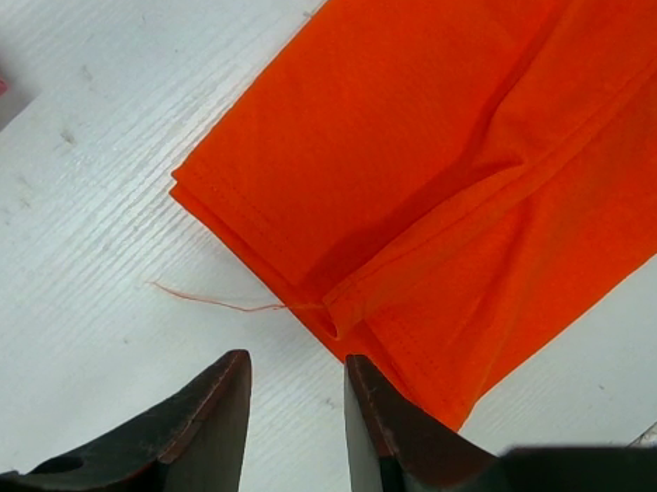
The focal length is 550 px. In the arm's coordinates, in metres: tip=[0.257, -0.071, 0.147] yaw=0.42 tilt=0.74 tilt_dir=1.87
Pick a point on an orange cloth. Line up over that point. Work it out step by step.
Orange cloth: pixel (486, 132)
Where the gripper would land: (280, 299)
Gap right in the picture ≈ 0.097 m
Gap up in the picture ≈ 0.080 m
Picture right, in the arm's axes = (cos(yaw), sin(yaw)) = (cos(0.42), sin(0.42)) = (0.913, 0.408)
Picture up, in the arm's axes = (-sin(yaw), cos(yaw)) = (-0.408, 0.913)
Move = gap right * picture right + gap up * picture up = 0.097 * (0.913, 0.408) + 0.080 * (-0.408, 0.913) = (0.056, 0.113) m
Target = tip + move = (0.257, -0.071) + (0.056, 0.113) = (0.313, 0.042) m
Distance to move = sqrt(0.056^2 + 0.113^2) = 0.126 m
Already lined up (within 0.02 m)? 0.126 >= 0.02, so no
